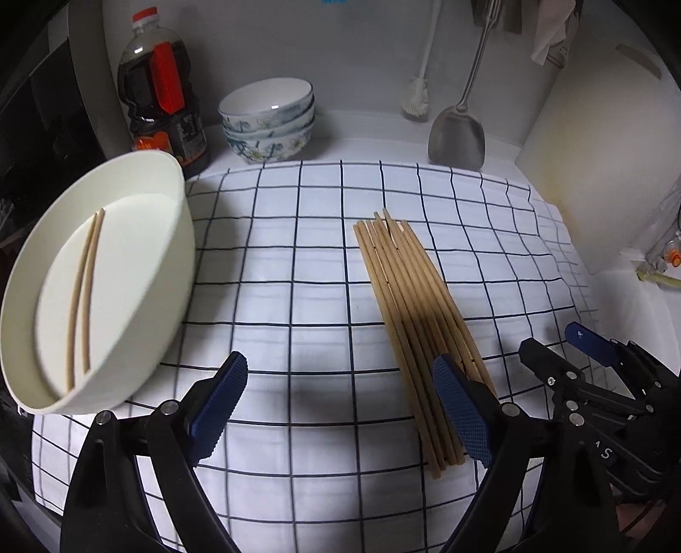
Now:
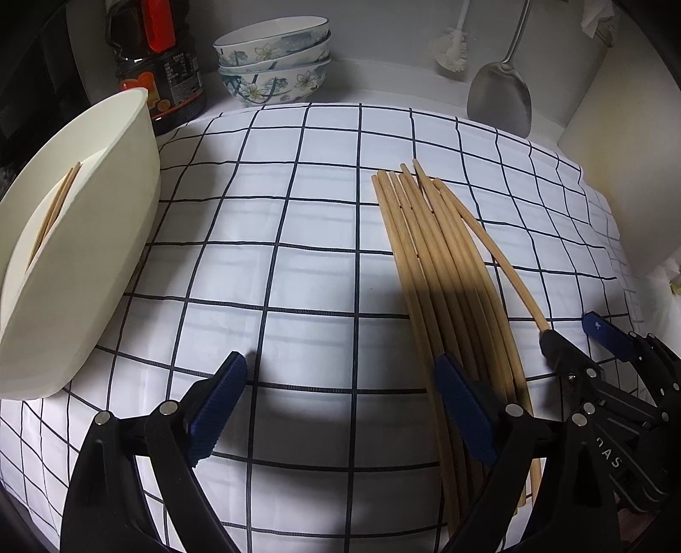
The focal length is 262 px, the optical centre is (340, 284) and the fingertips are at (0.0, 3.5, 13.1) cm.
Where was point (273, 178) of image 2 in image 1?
[282, 231]
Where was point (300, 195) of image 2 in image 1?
[303, 244]
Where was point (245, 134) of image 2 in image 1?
[254, 193]
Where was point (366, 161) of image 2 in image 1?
[348, 212]
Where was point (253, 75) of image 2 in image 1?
[256, 141]
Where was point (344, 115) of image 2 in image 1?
[329, 173]
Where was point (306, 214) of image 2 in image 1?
[309, 258]
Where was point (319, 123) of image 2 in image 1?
[311, 182]
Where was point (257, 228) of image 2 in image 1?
[277, 270]
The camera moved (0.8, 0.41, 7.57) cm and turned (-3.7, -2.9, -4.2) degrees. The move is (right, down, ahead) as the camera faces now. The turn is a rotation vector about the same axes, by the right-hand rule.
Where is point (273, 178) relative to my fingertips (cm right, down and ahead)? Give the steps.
Same point in image 1: (282, 231)
Lens distortion: too large to triangulate
Estimated depth ≈ 17.4 cm
Right of the camera ≈ -4.9 cm
Down from the camera ≈ -7.6 cm
From the fingertips = (right, down, depth) - fingertips = (-4.9, -7.6, 17.4) - (0.0, 3.5, 13.1) = (-4.9, -11.1, 4.3) cm
Would closing now pinch that exact spot? no
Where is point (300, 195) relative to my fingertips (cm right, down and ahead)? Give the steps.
Same point in image 1: (303, 244)
Lens distortion: too large to triangulate
Estimated depth ≈ 16.8 cm
Right of the camera ≈ -2.7 cm
Down from the camera ≈ -6.0 cm
From the fingertips = (right, down, depth) - fingertips = (-2.7, -6.0, 16.8) - (0.0, 3.5, 13.1) = (-2.7, -9.5, 3.7) cm
Would closing now pinch that exact spot? no
